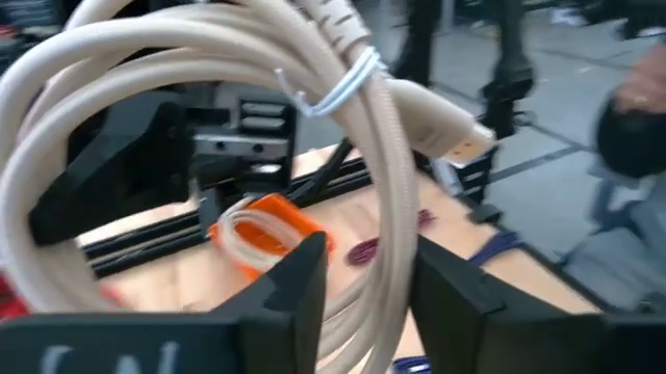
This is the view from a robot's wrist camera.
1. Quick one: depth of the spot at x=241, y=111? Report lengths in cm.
It's roughly 18.1 cm from the lens.
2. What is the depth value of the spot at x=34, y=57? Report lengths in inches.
3.3 in or so.
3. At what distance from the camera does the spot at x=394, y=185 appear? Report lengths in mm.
I'd estimate 86 mm.
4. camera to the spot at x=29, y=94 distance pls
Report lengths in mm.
Estimated at 89 mm.
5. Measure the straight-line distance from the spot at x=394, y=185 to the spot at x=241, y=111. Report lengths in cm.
I'd say 12.3 cm.
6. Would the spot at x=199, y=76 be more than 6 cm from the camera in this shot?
yes
